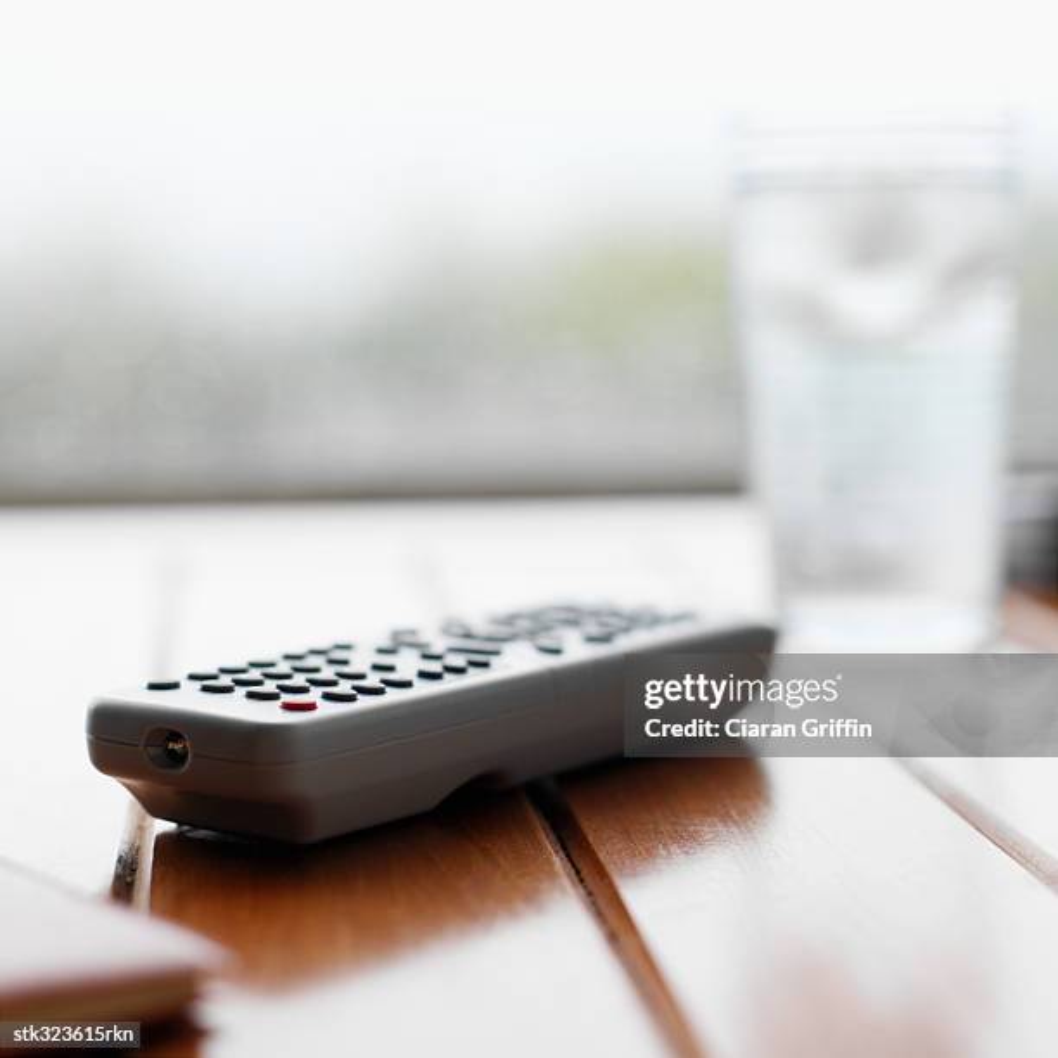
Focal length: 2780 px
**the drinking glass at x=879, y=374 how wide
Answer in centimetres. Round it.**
7 centimetres.

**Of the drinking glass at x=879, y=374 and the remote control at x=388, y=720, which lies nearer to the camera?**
The remote control.

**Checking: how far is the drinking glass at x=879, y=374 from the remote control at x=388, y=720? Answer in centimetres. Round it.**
24 centimetres.

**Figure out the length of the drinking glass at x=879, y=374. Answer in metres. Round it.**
0.14 metres.

